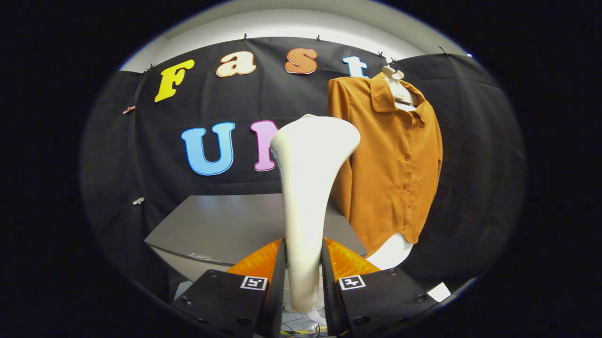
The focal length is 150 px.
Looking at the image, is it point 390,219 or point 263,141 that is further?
point 263,141

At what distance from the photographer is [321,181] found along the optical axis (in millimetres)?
127

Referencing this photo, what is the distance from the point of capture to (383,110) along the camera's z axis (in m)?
0.321

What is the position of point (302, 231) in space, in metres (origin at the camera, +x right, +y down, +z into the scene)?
(-0.002, 0.052, 0.116)

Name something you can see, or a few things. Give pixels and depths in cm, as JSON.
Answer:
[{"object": "mannequin form", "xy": [392, 251], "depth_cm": 44.2}, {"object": "white garment steamer", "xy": [308, 188], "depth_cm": 12.3}, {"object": "orange button-up shirt", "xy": [395, 159], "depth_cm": 37.2}, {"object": "grey table", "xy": [225, 225], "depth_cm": 35.0}]

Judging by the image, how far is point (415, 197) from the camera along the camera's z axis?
40.8cm

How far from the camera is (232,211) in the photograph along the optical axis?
16.20 inches

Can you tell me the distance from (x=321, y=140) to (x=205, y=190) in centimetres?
95.2

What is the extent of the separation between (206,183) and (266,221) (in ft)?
2.215

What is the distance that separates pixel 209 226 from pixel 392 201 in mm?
526

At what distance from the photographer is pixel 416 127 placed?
1.157ft

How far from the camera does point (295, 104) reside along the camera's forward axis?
81.7 cm

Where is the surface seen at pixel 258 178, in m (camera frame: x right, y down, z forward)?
(-0.273, 0.022, 0.889)

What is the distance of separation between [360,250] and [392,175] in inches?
10.01

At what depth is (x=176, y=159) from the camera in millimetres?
705

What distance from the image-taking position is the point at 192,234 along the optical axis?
289 millimetres

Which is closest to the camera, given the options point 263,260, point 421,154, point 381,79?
point 263,260
